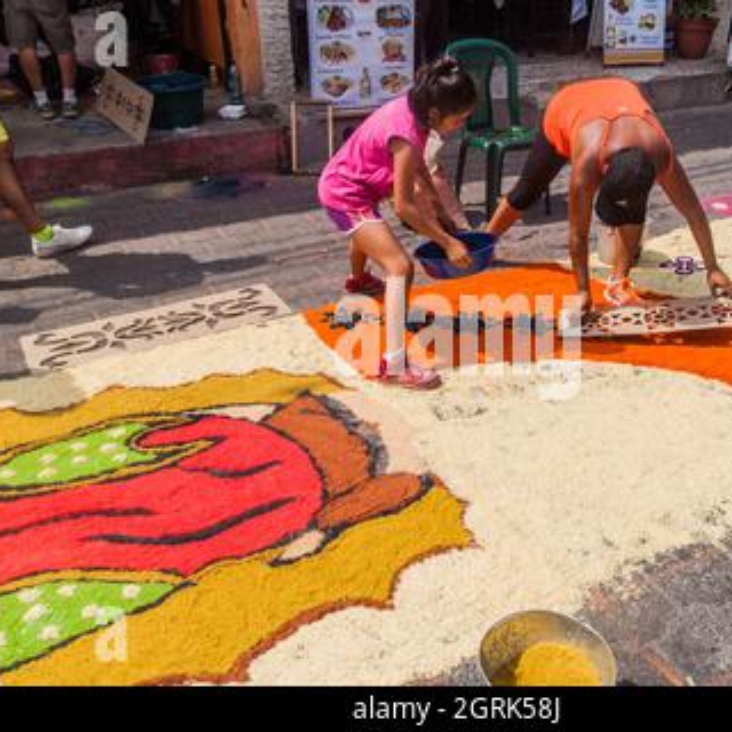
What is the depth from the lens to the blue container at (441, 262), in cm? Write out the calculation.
Edge pixels: (418, 263), (496, 239)
Physical size across the view ≈ 38.8 cm
Size in pixels = √((496 − 418)² + (263 − 239)²) = 82 px
Focal length ≈ 840 px
Depth = focal length × physical size / size in pixels = 840 × 38.8 / 82 = 397.5 cm
